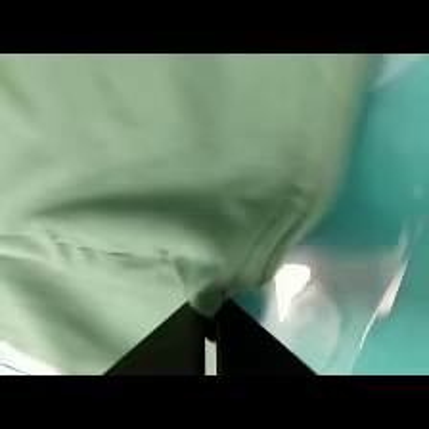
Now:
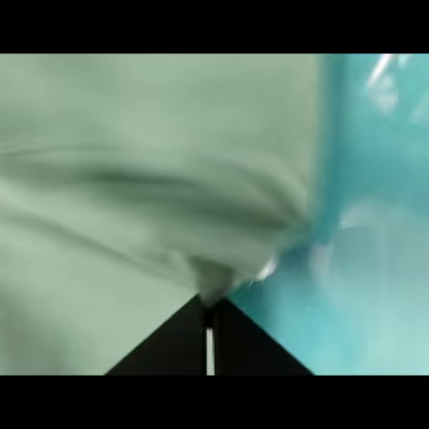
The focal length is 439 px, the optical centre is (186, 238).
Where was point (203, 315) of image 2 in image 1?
on the gripper
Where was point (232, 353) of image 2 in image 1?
on the gripper
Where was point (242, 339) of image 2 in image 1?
on the gripper
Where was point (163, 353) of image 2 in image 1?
on the gripper
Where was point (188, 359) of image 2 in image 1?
on the gripper
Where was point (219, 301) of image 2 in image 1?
on the gripper
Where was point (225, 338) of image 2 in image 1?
on the gripper
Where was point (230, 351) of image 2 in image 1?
on the gripper
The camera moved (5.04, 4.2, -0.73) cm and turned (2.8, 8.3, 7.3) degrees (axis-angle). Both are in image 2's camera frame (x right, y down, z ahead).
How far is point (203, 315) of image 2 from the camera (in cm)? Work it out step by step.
In image 1: it moves with the camera, so can't triangulate
Depth: about 14.3 cm
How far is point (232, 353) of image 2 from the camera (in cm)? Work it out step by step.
In image 1: it moves with the camera, so can't triangulate
Depth: about 11.8 cm
